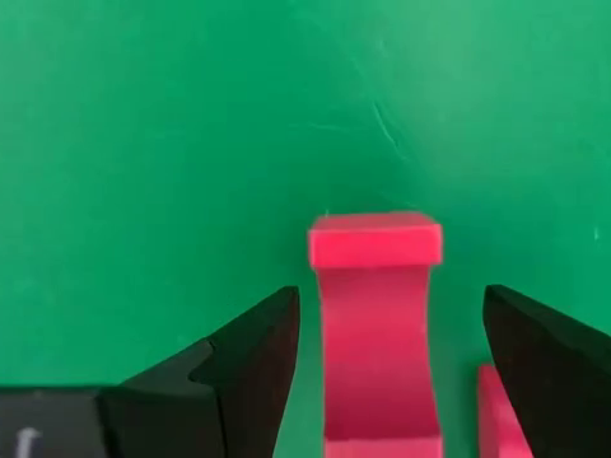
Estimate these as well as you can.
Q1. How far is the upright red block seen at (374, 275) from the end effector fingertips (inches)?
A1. Roughly 1.1 inches

